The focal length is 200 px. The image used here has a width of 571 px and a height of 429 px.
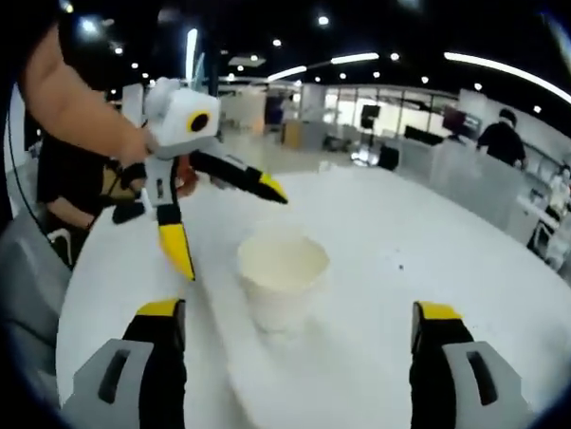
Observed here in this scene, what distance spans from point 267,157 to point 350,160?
76.20 inches

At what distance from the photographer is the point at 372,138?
191.10 inches

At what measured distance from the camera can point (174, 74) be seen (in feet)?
13.38

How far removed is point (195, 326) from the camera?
19.7 cm

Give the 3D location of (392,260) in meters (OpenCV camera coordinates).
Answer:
(0.193, 0.084, 0.322)

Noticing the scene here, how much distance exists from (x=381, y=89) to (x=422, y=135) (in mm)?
1800

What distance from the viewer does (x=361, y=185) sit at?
2.230ft

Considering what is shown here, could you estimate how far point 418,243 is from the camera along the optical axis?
369 mm

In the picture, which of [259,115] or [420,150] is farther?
[259,115]

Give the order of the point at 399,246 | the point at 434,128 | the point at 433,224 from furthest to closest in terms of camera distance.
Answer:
the point at 434,128 → the point at 433,224 → the point at 399,246

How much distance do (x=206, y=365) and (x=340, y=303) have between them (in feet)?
0.61

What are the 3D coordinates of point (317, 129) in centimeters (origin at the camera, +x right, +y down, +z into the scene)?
(82.4, -225.8, 496.4)

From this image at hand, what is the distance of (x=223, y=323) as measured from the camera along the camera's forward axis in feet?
0.68

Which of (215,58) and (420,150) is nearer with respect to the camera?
(215,58)

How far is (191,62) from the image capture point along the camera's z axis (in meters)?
3.75

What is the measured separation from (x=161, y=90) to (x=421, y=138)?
5.29 m

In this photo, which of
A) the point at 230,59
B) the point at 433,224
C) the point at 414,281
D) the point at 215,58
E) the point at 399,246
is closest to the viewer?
the point at 414,281

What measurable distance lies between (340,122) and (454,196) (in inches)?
216.47

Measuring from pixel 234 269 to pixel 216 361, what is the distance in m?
0.15

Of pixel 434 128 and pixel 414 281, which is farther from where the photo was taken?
pixel 434 128

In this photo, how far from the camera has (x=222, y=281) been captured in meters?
0.27

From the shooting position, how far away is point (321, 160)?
4275 millimetres

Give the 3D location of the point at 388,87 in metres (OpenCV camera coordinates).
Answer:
(2.767, -3.500, 4.182)
